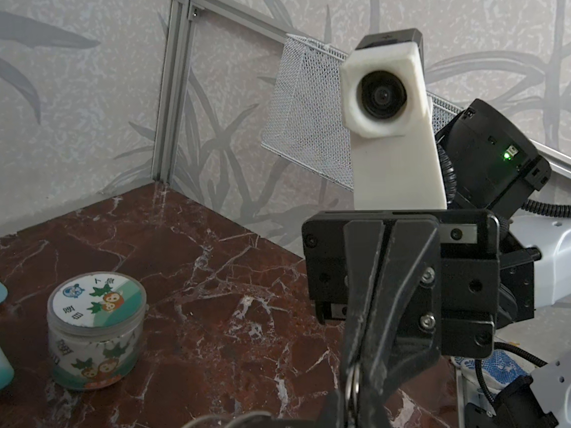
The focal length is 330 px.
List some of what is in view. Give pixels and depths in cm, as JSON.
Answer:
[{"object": "jar", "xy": [97, 329], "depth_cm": 37.0}]

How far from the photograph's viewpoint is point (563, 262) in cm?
22.3

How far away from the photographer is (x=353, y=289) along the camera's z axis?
12.5 cm

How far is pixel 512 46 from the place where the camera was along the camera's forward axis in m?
0.49

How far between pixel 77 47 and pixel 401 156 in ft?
1.97

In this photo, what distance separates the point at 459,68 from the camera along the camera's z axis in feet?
1.75

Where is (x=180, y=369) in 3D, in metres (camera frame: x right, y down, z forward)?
(-0.124, 0.181, 0.448)

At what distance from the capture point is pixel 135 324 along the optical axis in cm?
40.1

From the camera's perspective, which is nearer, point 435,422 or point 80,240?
point 435,422

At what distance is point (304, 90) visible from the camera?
60.8 centimetres

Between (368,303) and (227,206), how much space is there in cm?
73.0

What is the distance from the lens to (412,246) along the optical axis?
136 millimetres

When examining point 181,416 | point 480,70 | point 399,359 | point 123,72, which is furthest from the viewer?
point 123,72

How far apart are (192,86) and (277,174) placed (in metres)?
0.25

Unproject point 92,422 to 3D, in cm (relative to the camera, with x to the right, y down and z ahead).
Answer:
(-18.8, 19.8, 38.2)

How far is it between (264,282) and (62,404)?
0.30m

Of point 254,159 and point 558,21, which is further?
point 254,159

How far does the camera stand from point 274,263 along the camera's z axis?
2.203 feet
